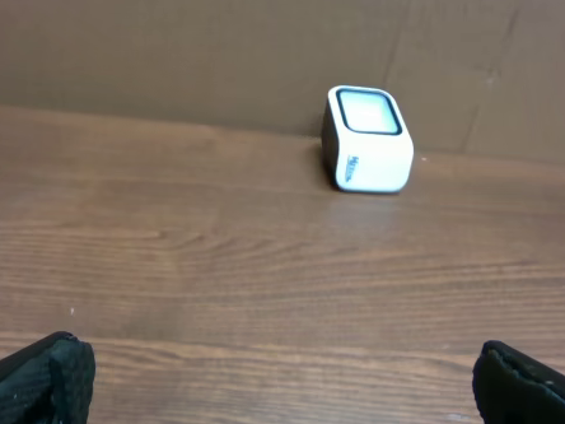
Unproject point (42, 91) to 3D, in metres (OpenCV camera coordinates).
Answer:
(-0.339, -0.171, 0.577)

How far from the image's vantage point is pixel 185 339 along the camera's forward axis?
0.936 feet

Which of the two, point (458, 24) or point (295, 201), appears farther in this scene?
point (458, 24)

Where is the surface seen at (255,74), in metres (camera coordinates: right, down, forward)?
(-0.038, -0.188, 0.564)

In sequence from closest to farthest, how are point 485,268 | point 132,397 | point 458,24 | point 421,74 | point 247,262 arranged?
point 132,397
point 247,262
point 485,268
point 458,24
point 421,74

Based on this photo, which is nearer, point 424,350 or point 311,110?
point 424,350

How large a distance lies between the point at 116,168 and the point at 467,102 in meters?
0.481

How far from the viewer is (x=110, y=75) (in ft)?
1.853

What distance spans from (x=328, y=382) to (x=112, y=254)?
203mm

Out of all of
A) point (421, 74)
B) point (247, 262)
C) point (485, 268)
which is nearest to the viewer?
point (247, 262)

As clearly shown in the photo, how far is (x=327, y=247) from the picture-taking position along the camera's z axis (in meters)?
0.392

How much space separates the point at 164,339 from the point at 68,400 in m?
0.201

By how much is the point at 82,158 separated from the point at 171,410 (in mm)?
329

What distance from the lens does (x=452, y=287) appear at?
368mm

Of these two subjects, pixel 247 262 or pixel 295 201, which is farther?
pixel 295 201

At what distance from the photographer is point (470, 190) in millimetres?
530

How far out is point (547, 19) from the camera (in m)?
0.530

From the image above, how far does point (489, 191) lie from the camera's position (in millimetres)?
534

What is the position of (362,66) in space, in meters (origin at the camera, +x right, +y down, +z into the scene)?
(0.107, -0.196, 0.559)

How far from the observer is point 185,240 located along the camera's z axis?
373mm

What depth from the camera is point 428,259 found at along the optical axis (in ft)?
1.304

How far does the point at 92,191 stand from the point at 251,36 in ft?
0.932

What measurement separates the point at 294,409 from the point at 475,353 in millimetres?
149
